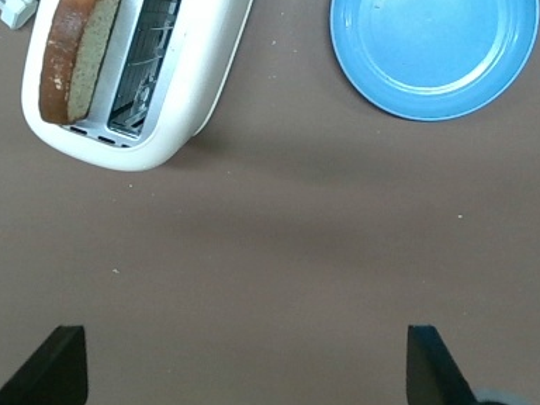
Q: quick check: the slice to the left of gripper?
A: yep
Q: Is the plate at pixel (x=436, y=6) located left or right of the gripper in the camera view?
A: right
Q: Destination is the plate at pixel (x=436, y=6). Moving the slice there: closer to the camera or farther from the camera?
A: farther
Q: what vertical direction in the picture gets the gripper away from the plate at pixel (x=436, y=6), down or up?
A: down
